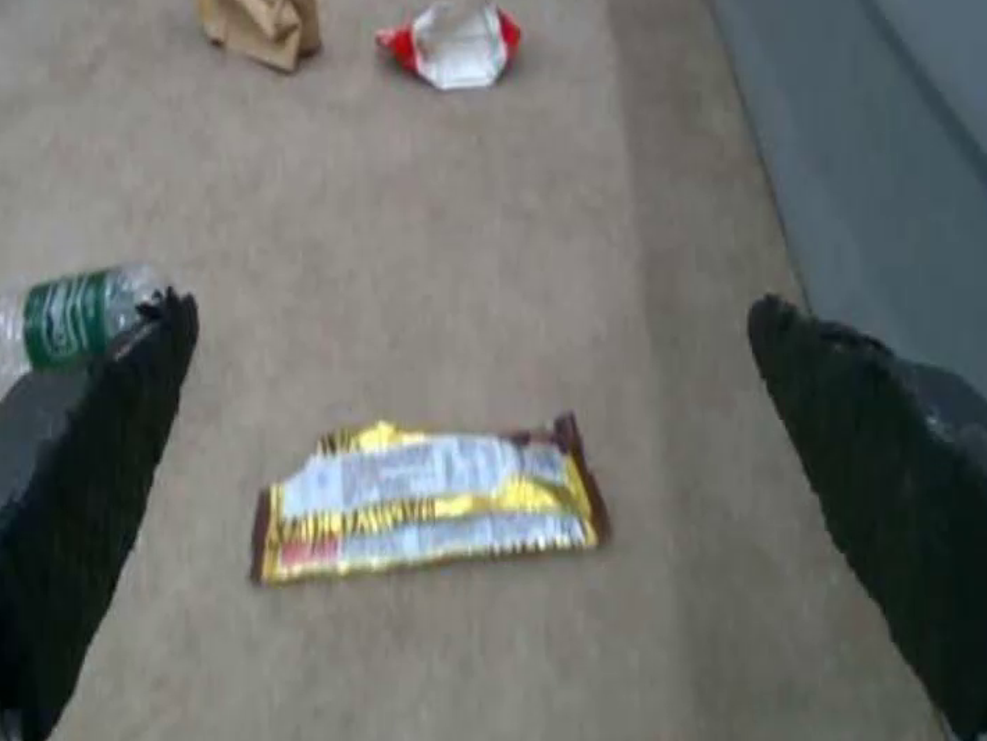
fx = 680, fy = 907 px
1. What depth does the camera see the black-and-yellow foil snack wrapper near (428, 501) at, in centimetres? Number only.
40.7
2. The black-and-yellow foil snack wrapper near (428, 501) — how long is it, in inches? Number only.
8.0
